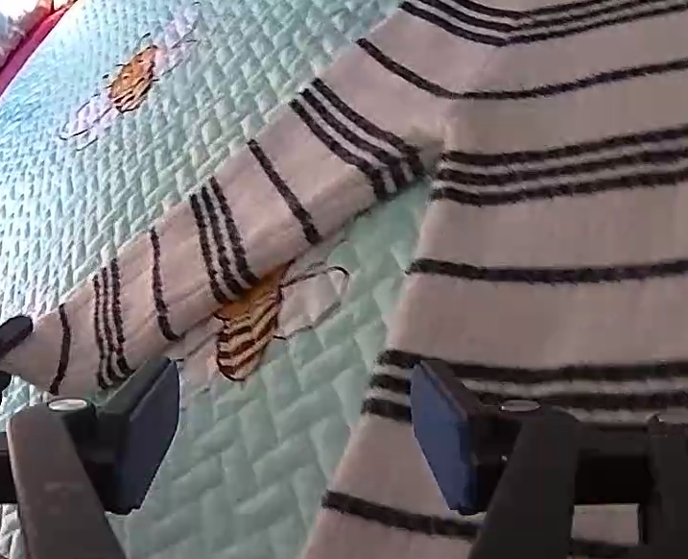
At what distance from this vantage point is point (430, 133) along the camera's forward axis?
0.32m

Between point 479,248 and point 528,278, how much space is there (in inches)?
1.07

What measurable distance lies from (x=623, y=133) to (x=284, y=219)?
173 mm

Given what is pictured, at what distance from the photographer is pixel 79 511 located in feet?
0.24

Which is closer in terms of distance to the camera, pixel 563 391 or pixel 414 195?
pixel 563 391

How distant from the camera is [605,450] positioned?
0.296 feet

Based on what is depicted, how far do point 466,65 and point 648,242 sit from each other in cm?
14.6

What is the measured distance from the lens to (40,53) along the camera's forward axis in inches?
34.56

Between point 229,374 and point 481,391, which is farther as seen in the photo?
point 229,374

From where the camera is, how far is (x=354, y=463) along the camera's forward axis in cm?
24.2

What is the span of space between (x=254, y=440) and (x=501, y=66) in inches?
7.75

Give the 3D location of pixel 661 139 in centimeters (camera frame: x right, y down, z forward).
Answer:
(11.7, -4.8, 24.1)

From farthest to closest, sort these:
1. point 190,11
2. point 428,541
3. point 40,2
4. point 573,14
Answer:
point 40,2, point 190,11, point 573,14, point 428,541

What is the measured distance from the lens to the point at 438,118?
0.31 meters

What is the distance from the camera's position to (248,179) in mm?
403

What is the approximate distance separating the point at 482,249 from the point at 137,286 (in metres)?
0.24

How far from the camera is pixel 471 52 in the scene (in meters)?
0.33

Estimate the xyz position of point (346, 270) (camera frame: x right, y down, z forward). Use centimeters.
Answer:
(0.1, -0.4, 32.4)

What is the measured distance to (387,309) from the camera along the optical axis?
0.970 ft

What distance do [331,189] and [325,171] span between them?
19mm

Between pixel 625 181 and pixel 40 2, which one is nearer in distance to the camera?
pixel 625 181

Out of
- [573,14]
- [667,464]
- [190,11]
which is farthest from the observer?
[190,11]

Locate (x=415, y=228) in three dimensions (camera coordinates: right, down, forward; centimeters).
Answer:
(3.1, -2.2, 31.3)
